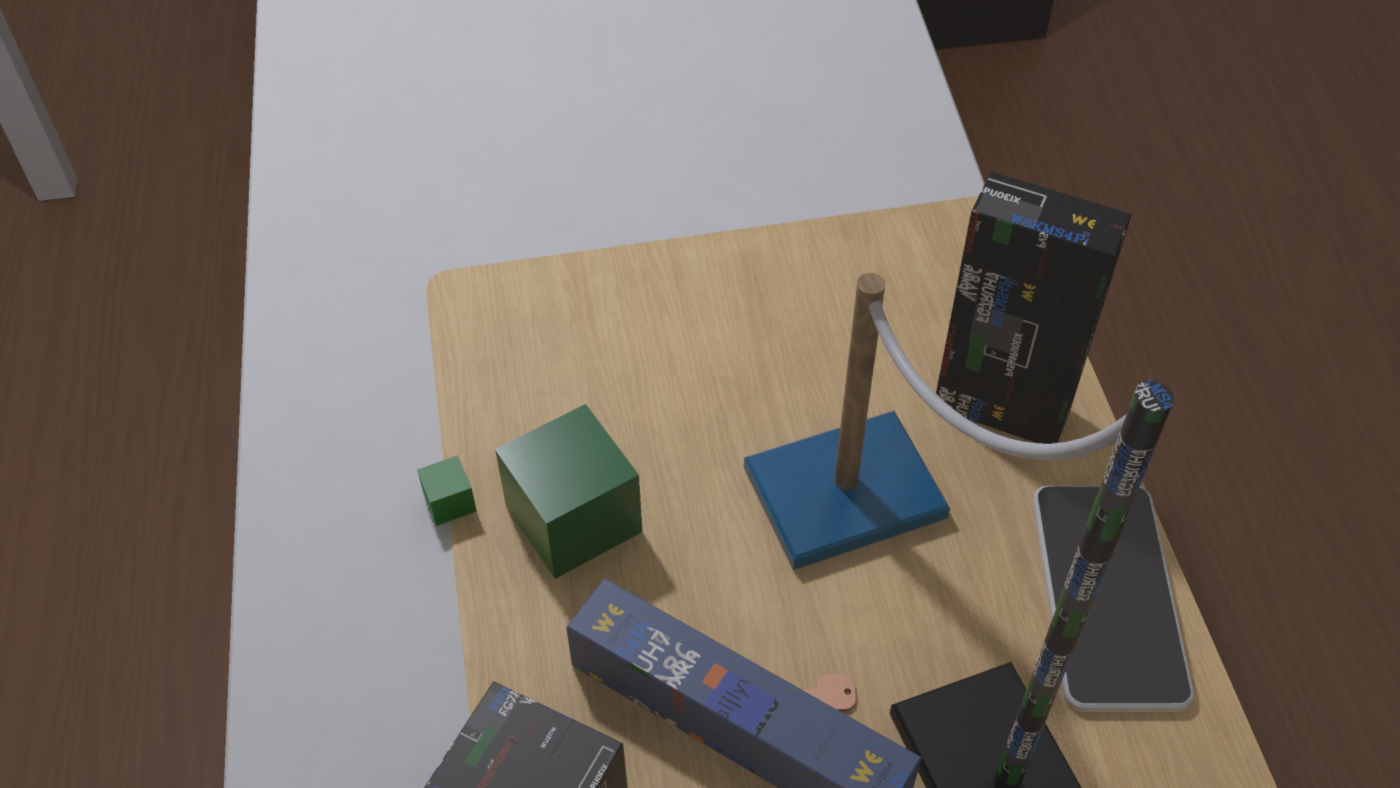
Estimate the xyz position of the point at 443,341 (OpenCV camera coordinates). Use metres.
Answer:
(-0.170, -0.035, 1.014)

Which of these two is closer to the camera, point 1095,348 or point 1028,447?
point 1028,447

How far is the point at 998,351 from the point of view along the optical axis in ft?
2.993

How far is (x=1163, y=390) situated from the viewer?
54.2 cm

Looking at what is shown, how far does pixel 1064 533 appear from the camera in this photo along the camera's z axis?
35.88 inches

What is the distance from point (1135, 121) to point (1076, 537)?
5.165 feet

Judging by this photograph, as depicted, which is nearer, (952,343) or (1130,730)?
(1130,730)

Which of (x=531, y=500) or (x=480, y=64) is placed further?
(x=480, y=64)

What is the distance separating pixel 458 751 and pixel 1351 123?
2010mm

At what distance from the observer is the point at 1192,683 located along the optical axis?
33.87 inches

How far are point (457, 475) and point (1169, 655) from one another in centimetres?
42.6

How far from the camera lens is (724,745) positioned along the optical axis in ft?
2.701

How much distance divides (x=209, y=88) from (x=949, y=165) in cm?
161.8

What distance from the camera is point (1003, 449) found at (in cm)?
67.5

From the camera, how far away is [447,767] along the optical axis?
0.761 m

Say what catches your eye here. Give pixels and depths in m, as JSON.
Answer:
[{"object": "block", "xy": [447, 490], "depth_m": 0.911}, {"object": "cube", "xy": [570, 490], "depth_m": 0.868}]

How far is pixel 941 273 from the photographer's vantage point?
1.050m

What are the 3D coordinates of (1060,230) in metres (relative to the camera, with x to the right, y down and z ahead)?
(0.195, -0.089, 0.827)
